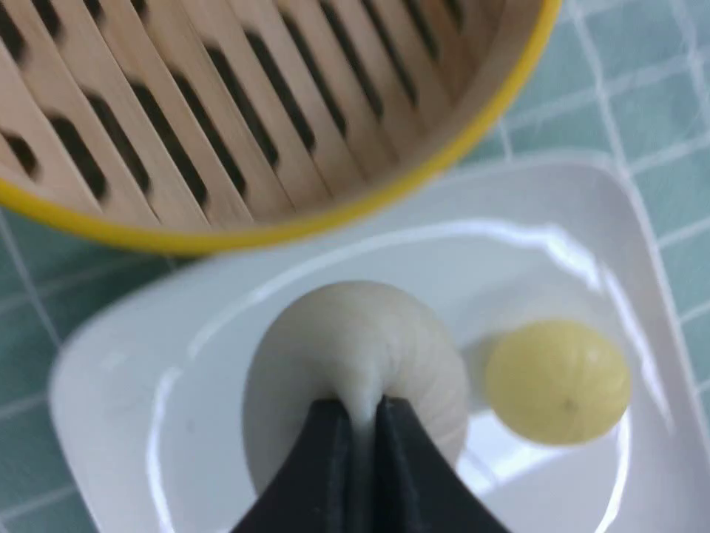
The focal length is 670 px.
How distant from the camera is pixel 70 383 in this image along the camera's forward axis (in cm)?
22.4

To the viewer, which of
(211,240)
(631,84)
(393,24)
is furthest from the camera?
(631,84)

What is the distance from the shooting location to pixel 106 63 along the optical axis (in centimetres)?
20.7

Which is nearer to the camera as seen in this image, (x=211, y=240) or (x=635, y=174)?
(x=211, y=240)

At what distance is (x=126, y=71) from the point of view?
0.685 ft

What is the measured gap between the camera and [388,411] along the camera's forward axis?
4.26 inches

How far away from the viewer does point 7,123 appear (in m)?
0.201

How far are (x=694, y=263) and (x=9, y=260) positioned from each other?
263 mm

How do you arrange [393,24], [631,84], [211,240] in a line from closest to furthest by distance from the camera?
[211,240] → [393,24] → [631,84]

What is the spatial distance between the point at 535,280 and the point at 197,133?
141mm

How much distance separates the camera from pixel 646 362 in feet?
0.895

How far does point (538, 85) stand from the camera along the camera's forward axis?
256 mm

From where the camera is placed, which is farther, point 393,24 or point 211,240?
point 393,24

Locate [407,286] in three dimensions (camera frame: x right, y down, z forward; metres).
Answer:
(0.020, 0.008, 0.254)

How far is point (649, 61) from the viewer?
266mm

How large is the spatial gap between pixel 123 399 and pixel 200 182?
8.3 cm

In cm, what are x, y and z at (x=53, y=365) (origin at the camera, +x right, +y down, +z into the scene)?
(-10.6, 3.5, 23.2)

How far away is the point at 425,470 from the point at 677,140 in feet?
0.758

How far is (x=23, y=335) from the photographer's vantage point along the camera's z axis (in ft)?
0.751

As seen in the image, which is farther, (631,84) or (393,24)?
(631,84)

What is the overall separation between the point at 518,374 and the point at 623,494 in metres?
0.097

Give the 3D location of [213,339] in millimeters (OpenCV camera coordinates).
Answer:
(-51, 26, 239)

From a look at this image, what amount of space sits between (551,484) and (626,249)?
0.103 m
